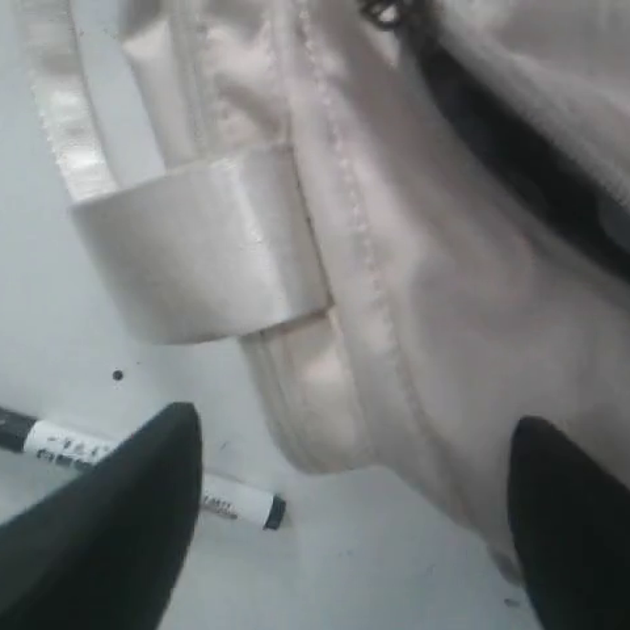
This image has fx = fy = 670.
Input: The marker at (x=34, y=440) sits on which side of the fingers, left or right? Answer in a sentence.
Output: To reach the marker at (x=34, y=440), the hand has to go left.
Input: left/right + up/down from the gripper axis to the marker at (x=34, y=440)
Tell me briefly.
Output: Move the gripper 12.0cm left and 7.1cm down.
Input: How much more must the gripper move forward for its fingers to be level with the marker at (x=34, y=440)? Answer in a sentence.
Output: Measured along the approach axis, the fingertips are short of the marker at (x=34, y=440) by 12.0cm.
